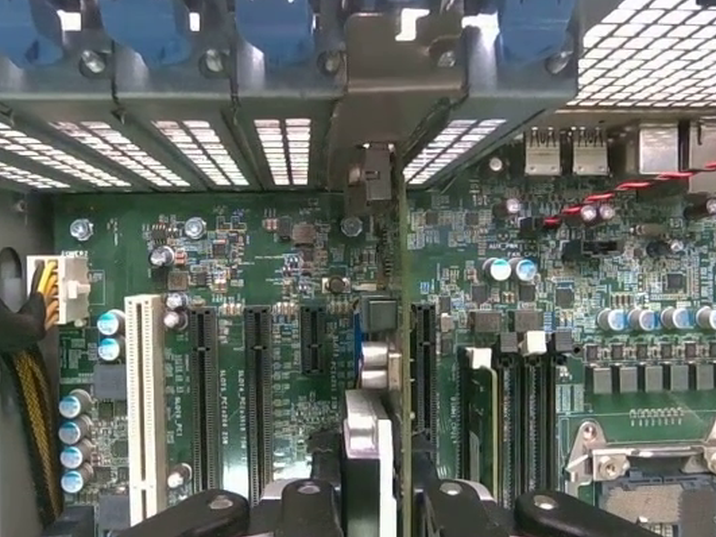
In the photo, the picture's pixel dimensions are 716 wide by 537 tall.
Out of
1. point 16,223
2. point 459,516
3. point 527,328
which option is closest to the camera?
point 459,516

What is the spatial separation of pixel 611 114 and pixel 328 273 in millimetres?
111

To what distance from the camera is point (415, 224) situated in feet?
0.676

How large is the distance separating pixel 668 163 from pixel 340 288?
0.403 feet

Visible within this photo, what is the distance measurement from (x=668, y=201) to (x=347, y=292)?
13.4cm

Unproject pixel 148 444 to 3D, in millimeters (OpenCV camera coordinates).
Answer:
(-75, 63, 185)

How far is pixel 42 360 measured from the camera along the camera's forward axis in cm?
17.8

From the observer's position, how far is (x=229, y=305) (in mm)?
199

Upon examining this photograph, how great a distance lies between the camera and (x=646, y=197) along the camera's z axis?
20.9cm

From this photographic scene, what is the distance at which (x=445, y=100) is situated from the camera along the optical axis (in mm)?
100

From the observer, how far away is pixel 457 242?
0.681 feet

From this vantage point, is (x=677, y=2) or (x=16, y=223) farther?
(x=16, y=223)

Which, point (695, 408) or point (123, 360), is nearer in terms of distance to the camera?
point (123, 360)

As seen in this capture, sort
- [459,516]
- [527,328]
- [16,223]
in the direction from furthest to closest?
[527,328] → [16,223] → [459,516]

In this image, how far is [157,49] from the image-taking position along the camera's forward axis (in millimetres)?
85

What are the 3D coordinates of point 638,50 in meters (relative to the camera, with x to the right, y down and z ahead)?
(0.067, -0.052, 0.128)

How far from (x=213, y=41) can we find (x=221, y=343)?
130 millimetres

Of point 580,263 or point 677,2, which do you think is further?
point 580,263

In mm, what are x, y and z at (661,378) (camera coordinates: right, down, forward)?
(117, 42, 207)

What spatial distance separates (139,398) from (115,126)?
0.365 ft

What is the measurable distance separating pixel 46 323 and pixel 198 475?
0.080 metres

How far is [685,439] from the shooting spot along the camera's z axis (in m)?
0.215

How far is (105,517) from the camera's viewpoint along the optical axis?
191 millimetres
